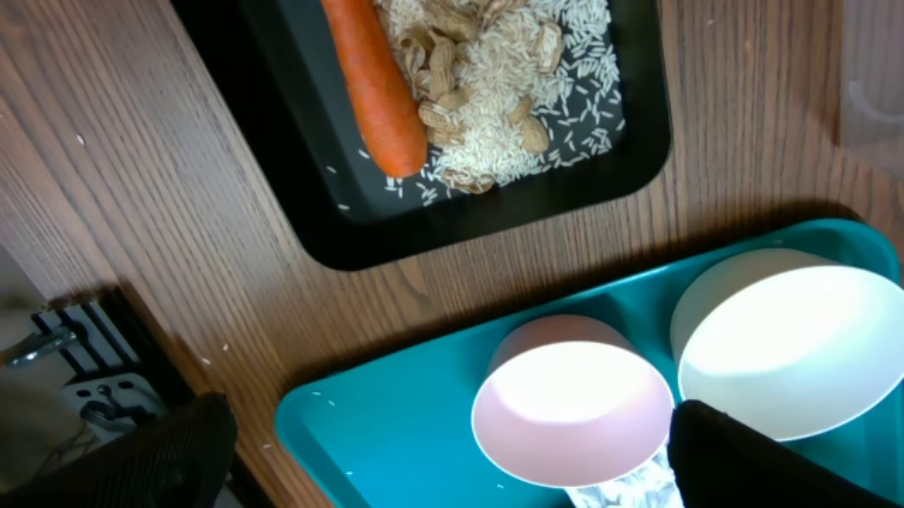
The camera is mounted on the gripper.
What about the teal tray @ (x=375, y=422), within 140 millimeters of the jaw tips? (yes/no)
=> no
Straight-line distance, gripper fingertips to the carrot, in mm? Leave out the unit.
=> 162
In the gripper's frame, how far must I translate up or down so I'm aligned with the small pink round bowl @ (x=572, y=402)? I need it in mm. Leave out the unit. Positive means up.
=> -163
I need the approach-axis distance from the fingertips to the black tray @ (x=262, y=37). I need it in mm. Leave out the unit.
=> 180
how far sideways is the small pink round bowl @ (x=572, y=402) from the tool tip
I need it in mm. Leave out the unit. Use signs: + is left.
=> -84
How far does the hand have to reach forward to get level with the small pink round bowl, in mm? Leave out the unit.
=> 173
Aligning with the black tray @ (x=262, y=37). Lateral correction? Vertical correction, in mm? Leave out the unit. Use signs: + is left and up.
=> (95, 70)
